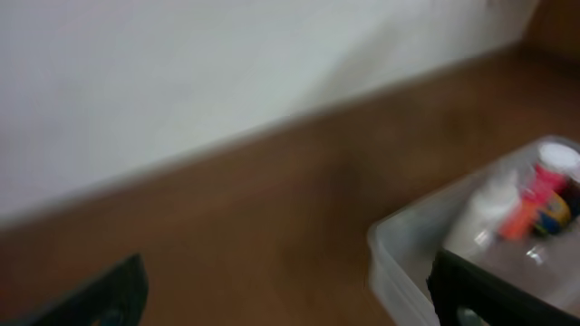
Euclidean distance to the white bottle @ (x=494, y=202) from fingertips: 297 mm
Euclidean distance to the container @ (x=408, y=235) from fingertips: 292 mm
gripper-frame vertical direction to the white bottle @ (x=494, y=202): down
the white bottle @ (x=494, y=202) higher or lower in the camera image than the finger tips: higher
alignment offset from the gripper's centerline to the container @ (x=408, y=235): right: 139 mm; down: 157 mm
